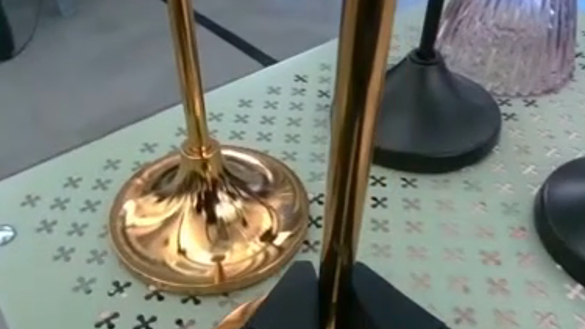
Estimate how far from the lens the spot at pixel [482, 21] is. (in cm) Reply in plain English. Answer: Maybe 23.2 centimetres.
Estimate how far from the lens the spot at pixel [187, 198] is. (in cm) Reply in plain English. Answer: 15.3 centimetres, roughly.
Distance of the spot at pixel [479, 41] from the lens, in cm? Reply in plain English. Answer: Depth: 23.4 centimetres.
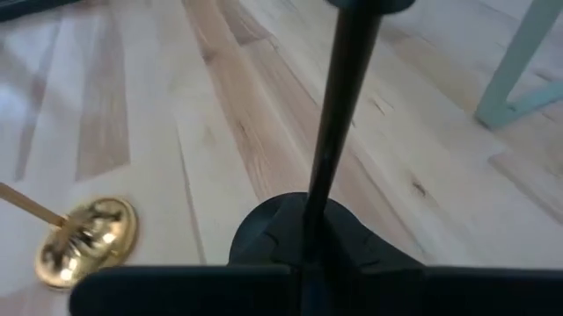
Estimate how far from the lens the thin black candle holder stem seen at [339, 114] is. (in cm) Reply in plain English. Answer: Maybe 5.8 centimetres.
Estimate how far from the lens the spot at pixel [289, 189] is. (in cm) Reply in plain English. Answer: 20.0 centimetres, roughly.
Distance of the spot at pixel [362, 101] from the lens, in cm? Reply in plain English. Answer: Depth: 24.2 centimetres.
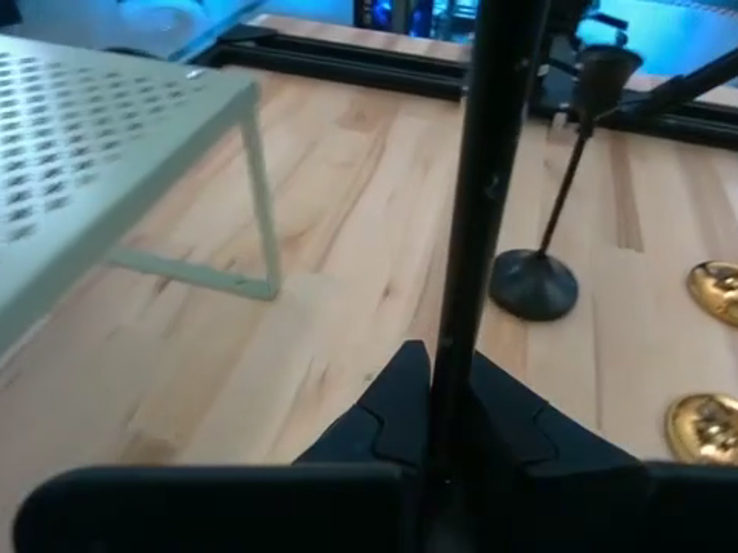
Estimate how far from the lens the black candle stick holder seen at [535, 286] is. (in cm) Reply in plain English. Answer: Maybe 35.5 centimetres.
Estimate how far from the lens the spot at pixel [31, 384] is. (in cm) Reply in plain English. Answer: 30.7 centimetres, roughly.
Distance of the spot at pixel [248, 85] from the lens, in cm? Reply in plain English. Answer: Depth: 25.6 centimetres.
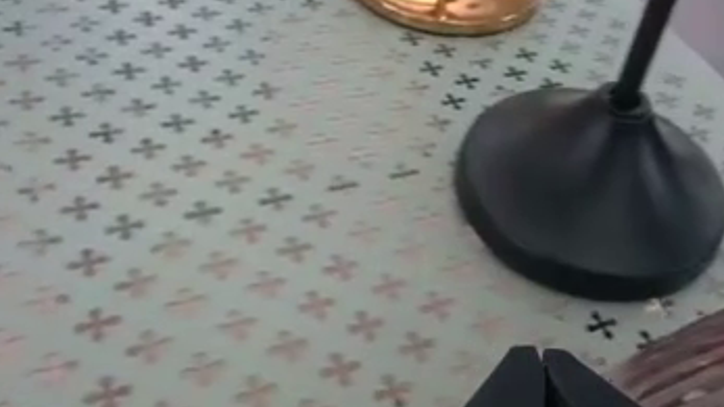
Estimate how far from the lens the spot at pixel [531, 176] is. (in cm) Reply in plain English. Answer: Maybe 15.2 centimetres.
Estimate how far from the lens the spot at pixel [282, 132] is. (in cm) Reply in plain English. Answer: 17.6 centimetres, roughly.
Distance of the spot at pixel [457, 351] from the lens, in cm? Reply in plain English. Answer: Depth: 13.1 centimetres.
